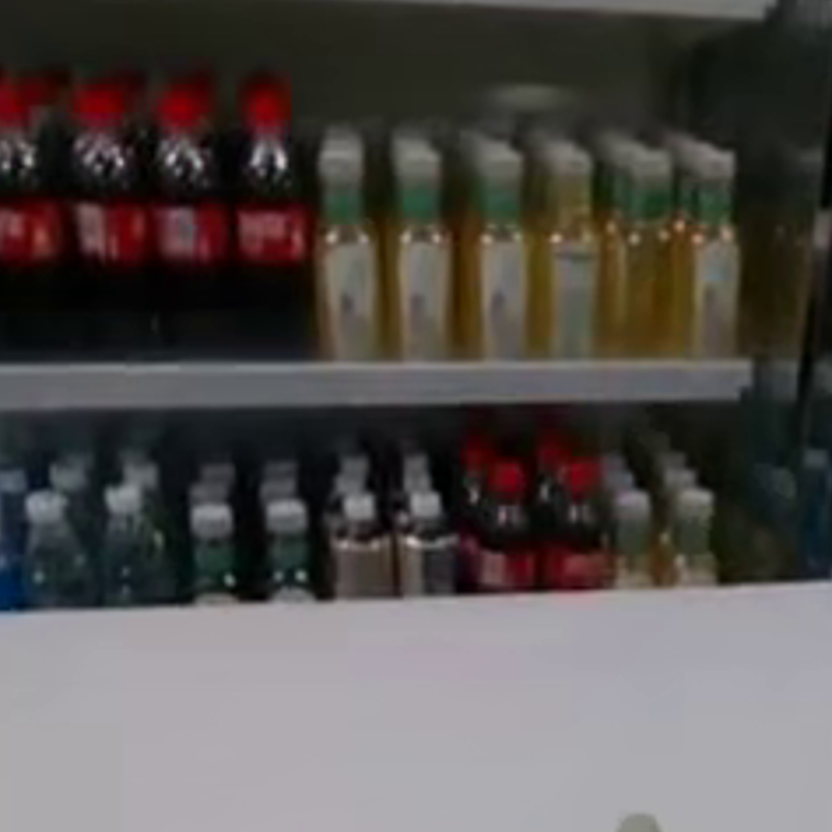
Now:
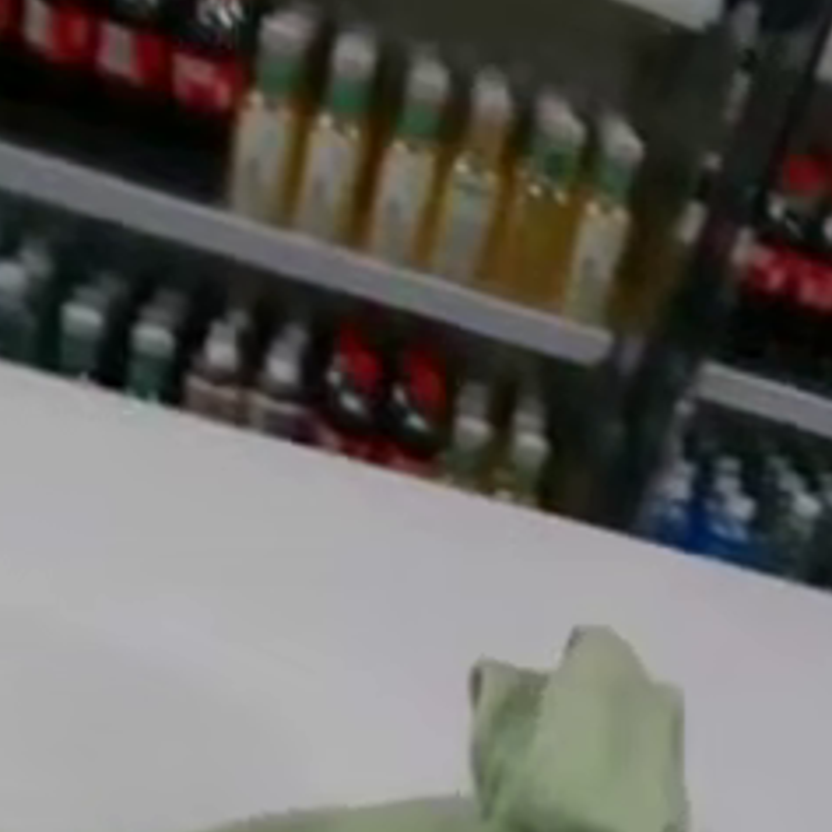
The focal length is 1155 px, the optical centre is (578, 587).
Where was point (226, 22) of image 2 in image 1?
[281, 167]
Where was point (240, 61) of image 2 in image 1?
[304, 202]
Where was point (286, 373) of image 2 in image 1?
[430, 507]
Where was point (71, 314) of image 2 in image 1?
[199, 515]
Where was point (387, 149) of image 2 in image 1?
[475, 244]
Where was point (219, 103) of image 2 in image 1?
[295, 252]
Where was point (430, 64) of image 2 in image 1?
[493, 141]
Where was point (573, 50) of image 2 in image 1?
[600, 87]
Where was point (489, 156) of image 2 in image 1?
[581, 217]
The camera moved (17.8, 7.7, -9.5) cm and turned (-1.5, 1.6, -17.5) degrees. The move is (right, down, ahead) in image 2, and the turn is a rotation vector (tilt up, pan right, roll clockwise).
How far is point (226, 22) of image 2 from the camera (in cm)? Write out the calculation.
Match in image 1: (281, 167)
Lens distortion: small
With the camera's turn undone = (281, 167) rotated by (1.5, -1.6, 17.5) degrees = (391, 54)
Parallax in x = 391 - 226 = 165 px
Pixels from centre = 391 - 578 = -187 px
Depth = (focal length * move right - pixels from centre * move ahead) / parallax = (1155 * 17.8 - (-187) * (-9.5)) / 165 = (20559 - 1776.5) / 165 = 18782.5 / 165 = 113.8 cm
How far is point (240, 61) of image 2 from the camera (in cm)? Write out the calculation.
Match in image 1: (304, 202)
Lens distortion: small
With the camera's turn undone = (304, 202) rotated by (1.5, -1.6, 17.5) degrees = (403, 95)
Parallax in x = 403 - 240 = 163 px
Pixels from centre = 403 - 578 = -175 px
Depth = (focal length * move right - pixels from centre * move ahead) / parallax = (1155 * 17.8 - (-175) * (-9.5)) / 163 = (20559 - 1662.5) / 163 = 18896.5 / 163 = 115.9 cm
